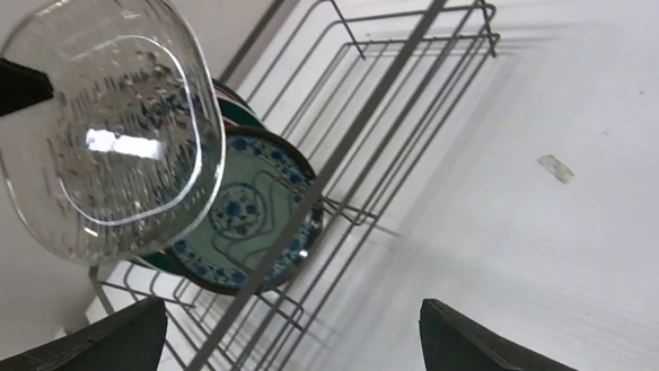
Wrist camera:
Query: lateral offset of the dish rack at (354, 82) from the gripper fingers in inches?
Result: Right 2.3 inches
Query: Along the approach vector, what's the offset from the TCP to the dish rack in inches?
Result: 15.9 inches
